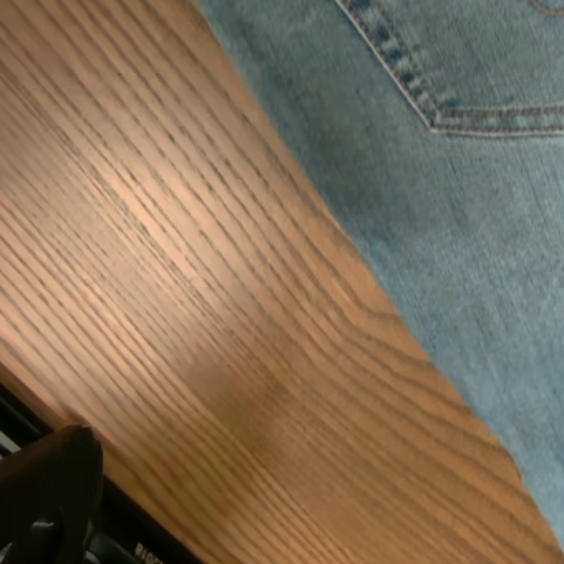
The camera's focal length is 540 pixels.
Input: left or right of the gripper, the back pocket?
Output: right
Input: If the end effector travels 29 centimetres straight along where it's pointed, does it stop short of the back pocket? (Y/N)
Output: N
Input: by how far is the back pocket above or below the gripper axis in the wrist cam image
Output: 5.8 centimetres up
